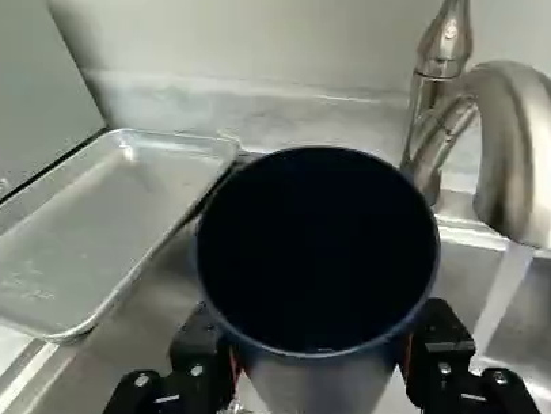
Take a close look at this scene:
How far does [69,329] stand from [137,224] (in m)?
0.153

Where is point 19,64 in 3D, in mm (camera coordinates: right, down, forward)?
(-303, -169, 435)

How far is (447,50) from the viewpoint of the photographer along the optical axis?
10.41 inches

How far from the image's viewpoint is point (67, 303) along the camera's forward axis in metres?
0.335

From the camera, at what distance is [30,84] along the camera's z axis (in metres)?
0.449

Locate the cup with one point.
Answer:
(320, 398)

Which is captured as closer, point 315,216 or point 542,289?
point 315,216

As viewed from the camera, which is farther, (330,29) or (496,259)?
(330,29)

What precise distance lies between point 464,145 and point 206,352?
0.407m

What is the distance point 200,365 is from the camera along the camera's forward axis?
121 mm

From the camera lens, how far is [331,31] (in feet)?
1.320

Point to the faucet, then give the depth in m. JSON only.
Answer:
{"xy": [540, 167], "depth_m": 0.119}

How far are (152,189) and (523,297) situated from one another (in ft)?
1.606

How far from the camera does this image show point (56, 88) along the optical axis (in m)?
0.480

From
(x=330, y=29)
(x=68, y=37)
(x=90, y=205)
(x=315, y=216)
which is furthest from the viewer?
(x=68, y=37)

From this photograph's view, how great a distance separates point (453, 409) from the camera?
9.7 centimetres

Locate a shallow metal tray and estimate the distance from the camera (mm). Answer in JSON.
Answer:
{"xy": [75, 228], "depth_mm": 422}

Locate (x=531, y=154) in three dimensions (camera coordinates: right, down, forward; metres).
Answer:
(0.106, -0.022, 0.123)

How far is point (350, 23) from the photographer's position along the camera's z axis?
1.274 ft
